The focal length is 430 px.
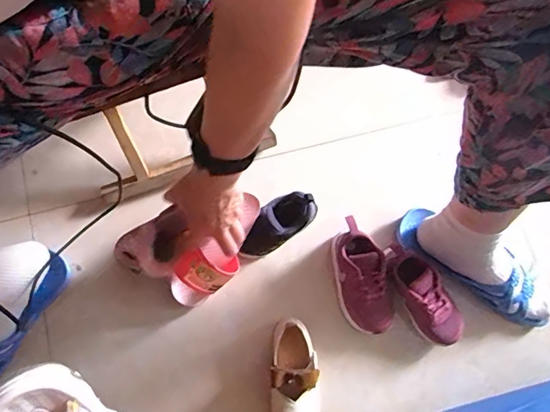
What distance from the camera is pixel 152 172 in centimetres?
70.5

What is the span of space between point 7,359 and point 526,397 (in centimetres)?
74.1

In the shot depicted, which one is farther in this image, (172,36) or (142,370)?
(142,370)

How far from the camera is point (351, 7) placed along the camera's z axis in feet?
1.194

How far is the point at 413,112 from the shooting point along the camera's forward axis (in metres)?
0.785

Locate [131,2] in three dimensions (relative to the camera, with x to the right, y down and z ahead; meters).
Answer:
(-0.100, -0.142, 0.292)

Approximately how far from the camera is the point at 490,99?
415 millimetres

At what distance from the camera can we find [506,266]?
66.9cm

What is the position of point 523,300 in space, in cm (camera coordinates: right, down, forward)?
(37.6, 14.4, 68.8)

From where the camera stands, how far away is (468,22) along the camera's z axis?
34.2 cm

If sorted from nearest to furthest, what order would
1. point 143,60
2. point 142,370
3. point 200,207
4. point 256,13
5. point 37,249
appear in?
point 256,13 → point 143,60 → point 200,207 → point 37,249 → point 142,370

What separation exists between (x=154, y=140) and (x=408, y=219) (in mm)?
446

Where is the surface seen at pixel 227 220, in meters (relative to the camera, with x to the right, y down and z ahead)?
(-0.062, 0.020, 0.555)

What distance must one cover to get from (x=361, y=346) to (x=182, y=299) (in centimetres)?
29.5

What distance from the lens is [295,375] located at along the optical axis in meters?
0.612

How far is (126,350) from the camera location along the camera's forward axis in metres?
0.688

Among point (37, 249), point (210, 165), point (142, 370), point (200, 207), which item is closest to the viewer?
point (210, 165)

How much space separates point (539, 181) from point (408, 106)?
33.0 cm

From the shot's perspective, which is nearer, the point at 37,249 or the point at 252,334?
the point at 37,249

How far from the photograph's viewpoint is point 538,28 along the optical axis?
334mm

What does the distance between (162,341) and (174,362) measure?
0.038 m

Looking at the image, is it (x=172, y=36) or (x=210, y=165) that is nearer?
(x=172, y=36)

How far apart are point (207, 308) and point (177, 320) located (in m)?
0.054
